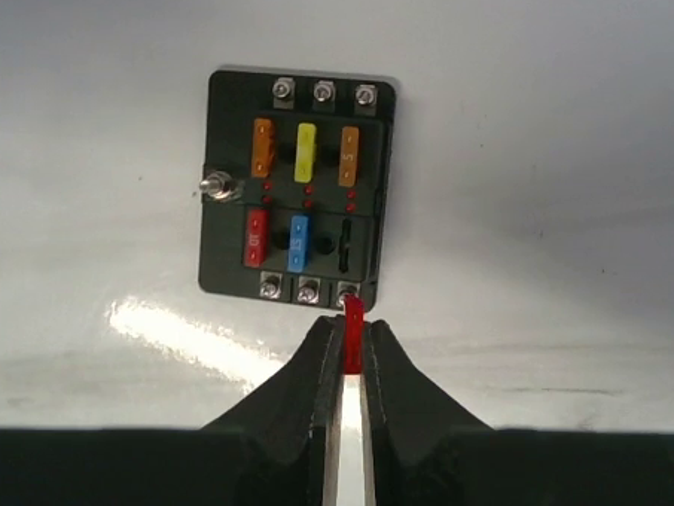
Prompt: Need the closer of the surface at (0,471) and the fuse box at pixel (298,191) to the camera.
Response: the surface at (0,471)

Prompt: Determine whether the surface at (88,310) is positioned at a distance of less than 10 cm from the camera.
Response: no

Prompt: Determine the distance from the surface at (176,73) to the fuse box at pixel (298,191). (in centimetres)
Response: about 6.9 cm

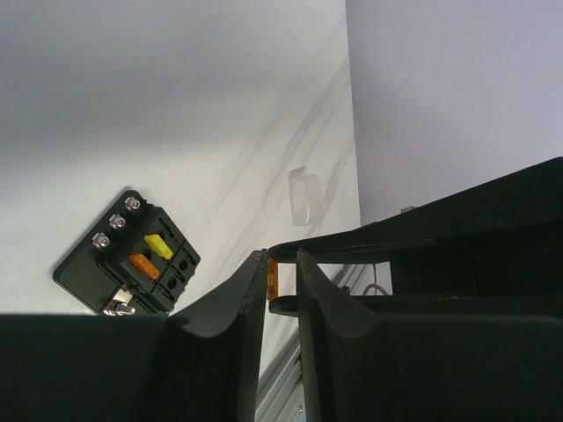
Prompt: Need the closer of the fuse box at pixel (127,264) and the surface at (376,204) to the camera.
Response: the fuse box at pixel (127,264)

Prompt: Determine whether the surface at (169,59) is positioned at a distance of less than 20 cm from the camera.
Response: no

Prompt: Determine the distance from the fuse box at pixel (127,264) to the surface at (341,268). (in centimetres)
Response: about 48.0 cm

